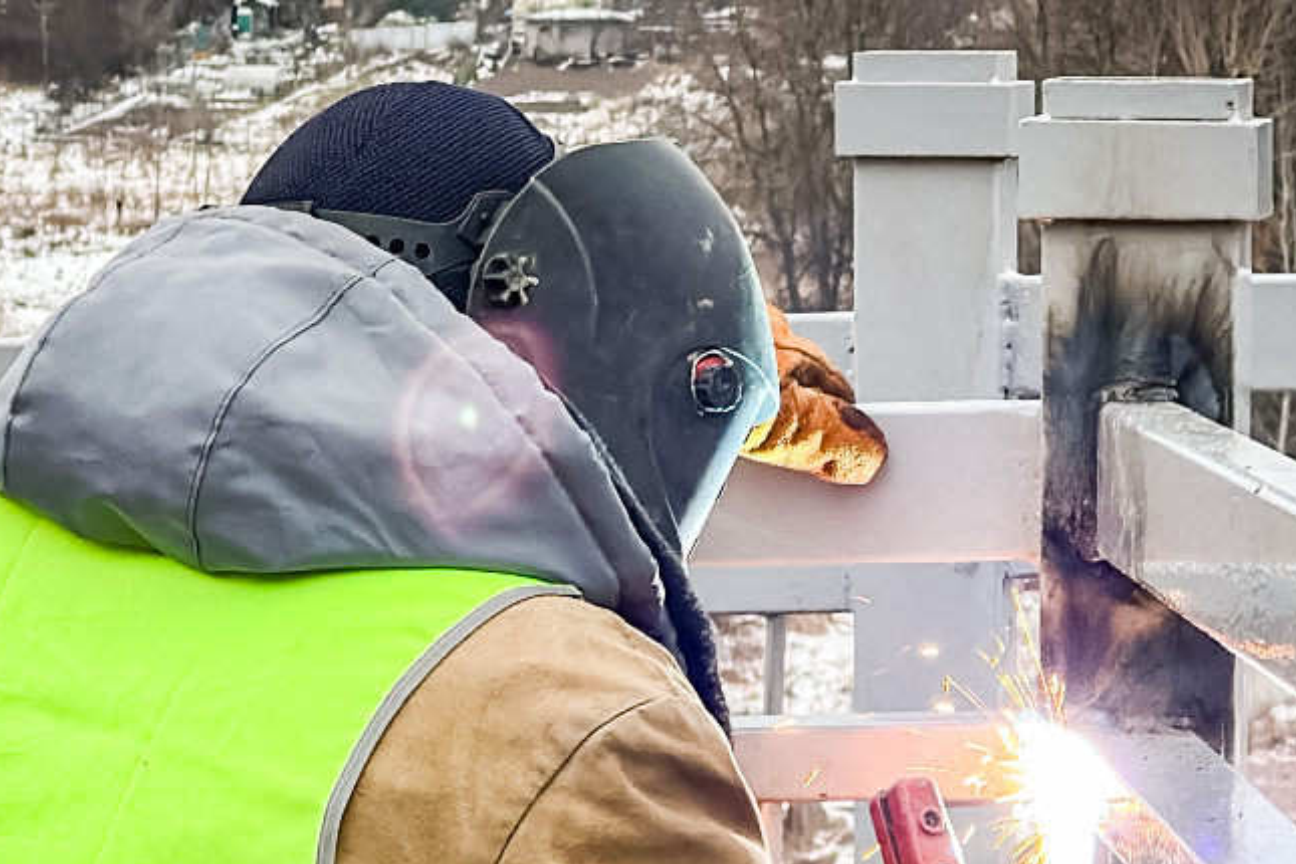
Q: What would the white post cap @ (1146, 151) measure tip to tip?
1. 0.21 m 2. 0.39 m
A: 1
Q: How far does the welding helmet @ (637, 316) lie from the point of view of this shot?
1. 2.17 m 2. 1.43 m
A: 1
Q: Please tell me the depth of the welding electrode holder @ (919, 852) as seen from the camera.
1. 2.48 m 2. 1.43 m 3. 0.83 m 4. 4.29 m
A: 1
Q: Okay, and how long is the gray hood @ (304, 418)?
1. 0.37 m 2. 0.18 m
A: 1
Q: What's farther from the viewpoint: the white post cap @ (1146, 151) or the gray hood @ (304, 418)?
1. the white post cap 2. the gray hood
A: 1
